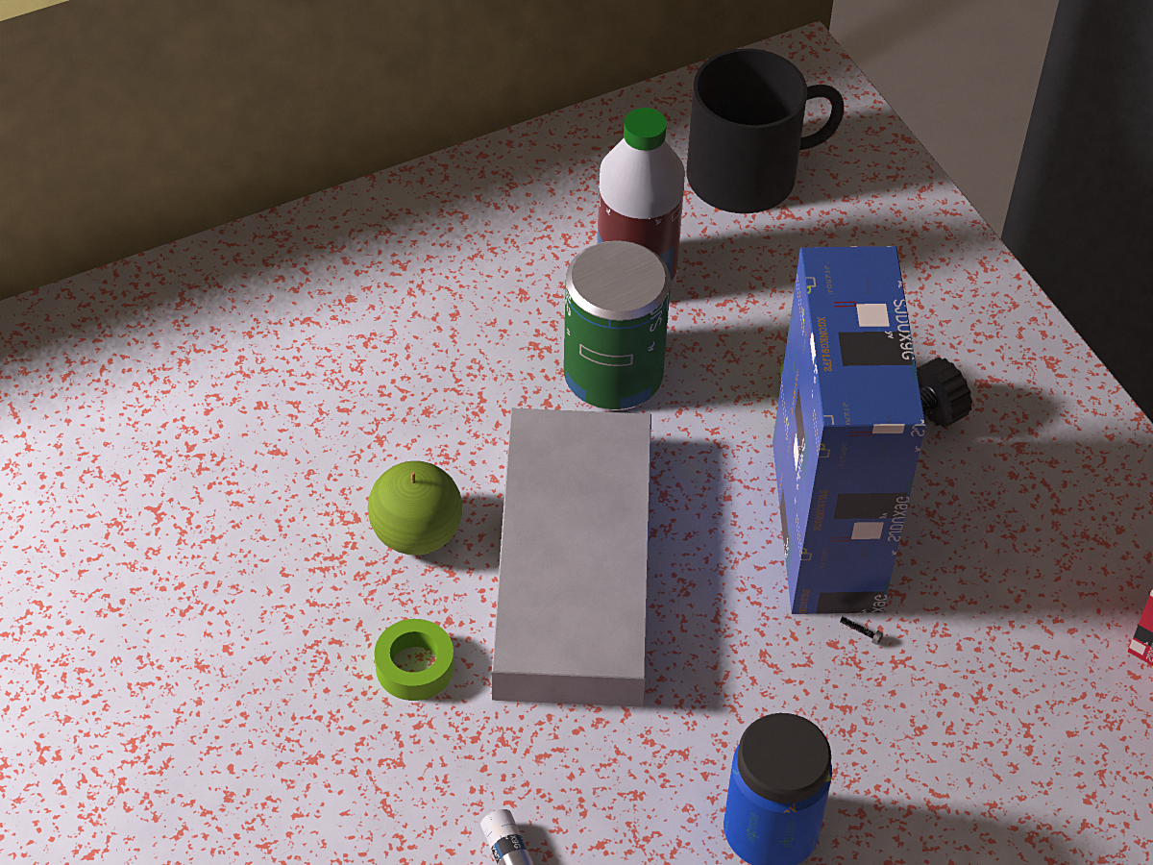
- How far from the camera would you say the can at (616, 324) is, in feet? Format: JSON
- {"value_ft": 5.2}
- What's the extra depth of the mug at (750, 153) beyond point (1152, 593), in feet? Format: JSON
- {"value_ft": 0.8}
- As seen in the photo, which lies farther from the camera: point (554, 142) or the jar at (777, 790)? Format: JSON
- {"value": "point (554, 142)"}
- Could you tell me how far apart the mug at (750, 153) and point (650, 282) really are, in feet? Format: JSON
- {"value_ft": 0.6}
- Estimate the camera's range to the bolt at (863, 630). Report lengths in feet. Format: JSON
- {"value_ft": 5.1}
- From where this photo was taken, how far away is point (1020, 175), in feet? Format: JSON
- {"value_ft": 7.4}
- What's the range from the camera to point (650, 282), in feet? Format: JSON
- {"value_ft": 5.3}
